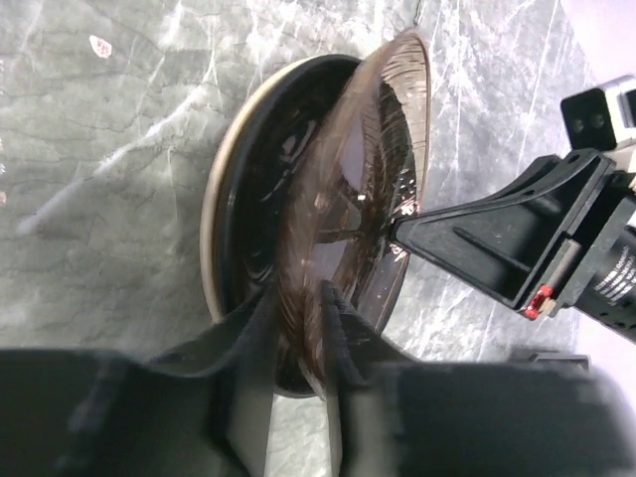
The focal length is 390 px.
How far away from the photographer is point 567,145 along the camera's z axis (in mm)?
531

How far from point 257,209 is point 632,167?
0.21m

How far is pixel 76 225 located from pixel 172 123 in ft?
0.17

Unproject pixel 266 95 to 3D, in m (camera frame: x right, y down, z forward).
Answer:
(-0.019, -0.056, 0.151)

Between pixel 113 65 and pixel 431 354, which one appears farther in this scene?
pixel 431 354

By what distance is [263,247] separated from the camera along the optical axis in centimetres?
15.6

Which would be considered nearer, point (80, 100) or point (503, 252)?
point (80, 100)

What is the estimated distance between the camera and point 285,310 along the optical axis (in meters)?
0.15

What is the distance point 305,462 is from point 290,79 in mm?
200

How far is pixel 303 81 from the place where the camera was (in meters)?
0.16

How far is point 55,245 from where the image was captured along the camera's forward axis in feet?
0.41

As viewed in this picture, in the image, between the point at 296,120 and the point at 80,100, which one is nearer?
the point at 80,100

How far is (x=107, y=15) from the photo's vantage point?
0.13 m

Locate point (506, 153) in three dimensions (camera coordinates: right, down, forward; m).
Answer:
(0.187, -0.086, 0.381)

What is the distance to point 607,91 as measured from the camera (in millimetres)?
233

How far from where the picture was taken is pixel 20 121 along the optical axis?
11.8 cm

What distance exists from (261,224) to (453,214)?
123mm

